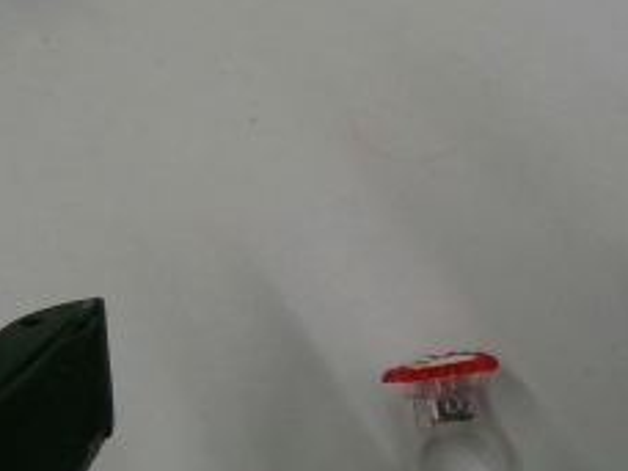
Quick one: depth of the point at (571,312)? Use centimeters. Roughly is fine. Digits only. 14
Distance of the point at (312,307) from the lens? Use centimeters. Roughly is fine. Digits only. 15
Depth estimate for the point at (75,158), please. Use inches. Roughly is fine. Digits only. 7
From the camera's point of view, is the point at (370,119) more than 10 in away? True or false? False.
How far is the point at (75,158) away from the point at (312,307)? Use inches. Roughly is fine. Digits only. 4
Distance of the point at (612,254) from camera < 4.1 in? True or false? False.
